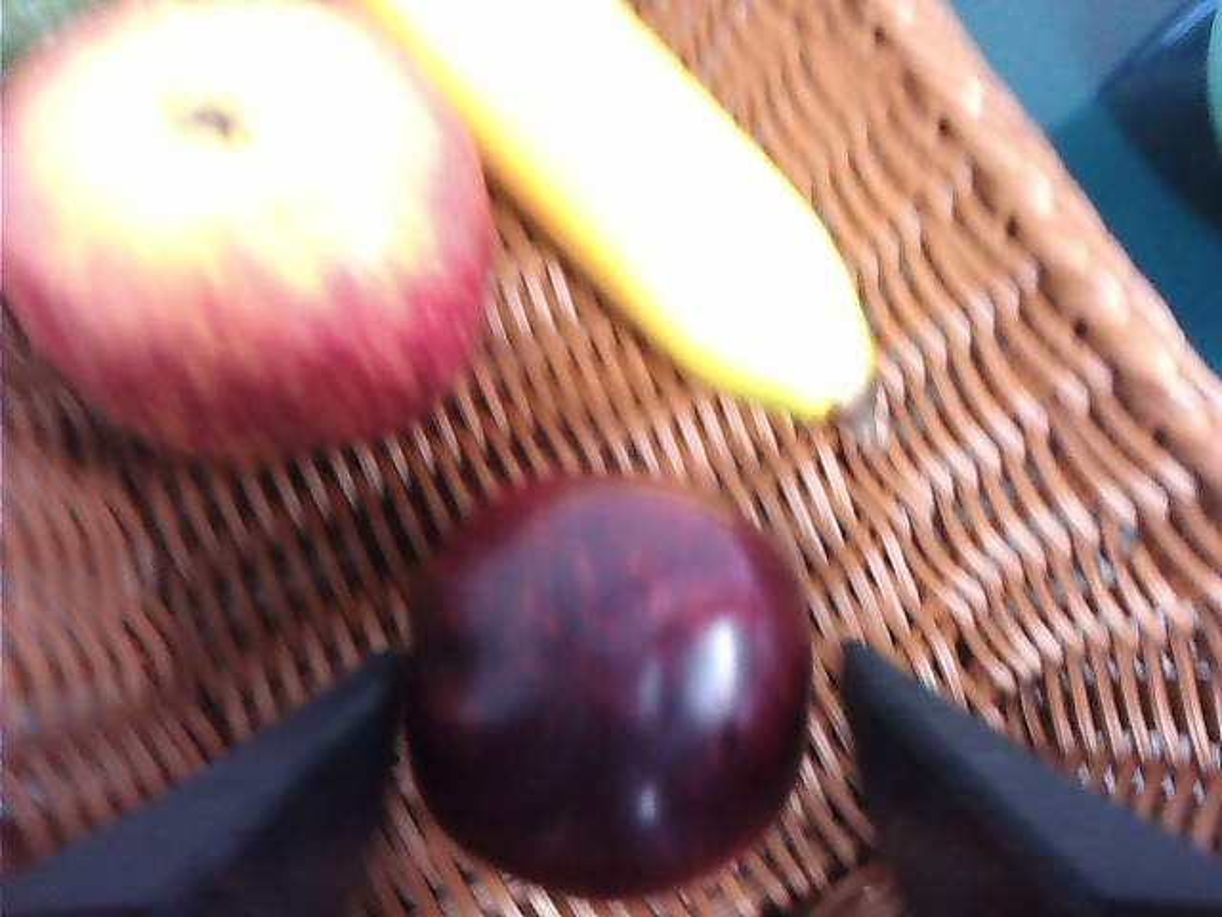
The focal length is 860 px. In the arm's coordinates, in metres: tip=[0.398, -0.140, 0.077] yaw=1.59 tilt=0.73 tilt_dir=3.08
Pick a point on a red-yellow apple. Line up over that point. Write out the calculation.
Red-yellow apple: at (239, 213)
Where the gripper would land: (632, 668)
Gap right in the image ≈ -0.052 m
Gap up in the image ≈ 0.052 m
Image right, in the arm's axes = (cos(yaw), sin(yaw)) = (cos(1.59), sin(1.59)) = (-0.019, 1.000)
Image up, in the arm's axes = (-sin(yaw), cos(yaw)) = (-1.000, -0.019)
Move = gap right × image right + gap up × image up = -0.052 × (-0.019, 1.000) + 0.052 × (-1.000, -0.019) = (-0.051, -0.053) m
New position = tip + move = (0.398, -0.140) + (-0.051, -0.053) = (0.347, -0.193) m
Distance to move = √((-0.051)² + (-0.053)²) = 0.074 m
Already lined up (within 0.02 m)? 0.074 ≥ 0.02, so no
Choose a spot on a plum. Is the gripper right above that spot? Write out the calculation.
Plum: at (608, 684)
Where the gripper would land: (632, 668)
Gap right in the image ≈ -0.005 m
Gap up in the image ≈ -0.005 m
Image right, in the arm's axes = (cos(yaw), sin(yaw)) = (cos(1.59), sin(1.59)) = (-0.019, 1.000)
Image up, in the arm's axes = (-sin(yaw), cos(yaw)) = (-1.000, -0.019)
Move = gap right × image right + gap up × image up = -0.005 × (-0.019, 1.000) + (-0.005) × (-1.000, -0.019) = (0.005, -0.005) m
New position = tip + move = (0.398, -0.140) + (0.005, -0.005) = (0.403, -0.145) m
Distance to move = √(0.005² + (-0.005)²) = 0.007 m
Lined up (within 0.02 m)? 0.007 < 0.02, so yes
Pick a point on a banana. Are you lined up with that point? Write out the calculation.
Banana: at (650, 213)
Where the gripper would land: (632, 668)
Gap right in the image ≈ 0.003 m
Gap up in the image ≈ 0.077 m
Image right, in the arm's axes = (cos(yaw), sin(yaw)) = (cos(1.59), sin(1.59)) = (-0.019, 1.000)
Image up, in the arm's axes = (-sin(yaw), cos(yaw)) = (-1.000, -0.019)
Move = gap right × image right + gap up × image up = 0.003 × (-0.019, 1.000) + 0.077 × (-1.000, -0.019) = (-0.077, 0.002) m
New position = tip + move = (0.398, -0.140) + (-0.077, 0.002) = (0.321, -0.138) m
Distance to move = √((-0.077)² + 0.002²) = 0.077 m
Lined up (within 0.02 m)? 0.077 ≥ 0.02, so no
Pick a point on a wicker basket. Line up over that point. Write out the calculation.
Wicker basket: at (1032, 497)
Where the gripper would land: (632, 668)
Gap right in the image ≈ 0.071 m
Gap up in the image ≈ 0.032 m
Image right, in the arm's axes = (cos(yaw), sin(yaw)) = (cos(1.59), sin(1.59)) = (-0.019, 1.000)
Image up, in the arm's axes = (-sin(yaw), cos(yaw)) = (-1.000, -0.019)
Move = gap right × image right + gap up × image up = 0.071 × (-0.019, 1.000) + 0.032 × (-1.000, -0.019) = (-0.033, 0.070) m
New position = tip + move = (0.398, -0.140) + (-0.033, 0.070) = (0.365, -0.070) m
Distance to move = √((-0.033)² + 0.070²) = 0.077 m
Already lined up (within 0.02 m)? 0.077 ≥ 0.02, so no
